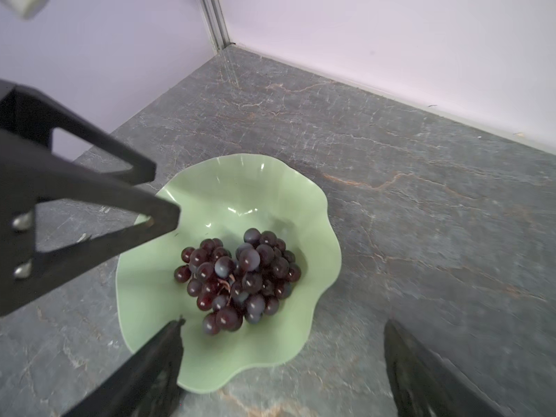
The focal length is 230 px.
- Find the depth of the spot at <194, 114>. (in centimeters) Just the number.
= 45.4
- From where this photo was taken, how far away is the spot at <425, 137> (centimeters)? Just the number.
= 34.6
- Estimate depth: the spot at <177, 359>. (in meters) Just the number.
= 0.093
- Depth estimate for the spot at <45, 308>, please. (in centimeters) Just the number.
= 30.5
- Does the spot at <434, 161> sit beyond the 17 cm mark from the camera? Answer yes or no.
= Yes.
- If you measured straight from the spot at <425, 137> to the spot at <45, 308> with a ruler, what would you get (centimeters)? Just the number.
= 56.3
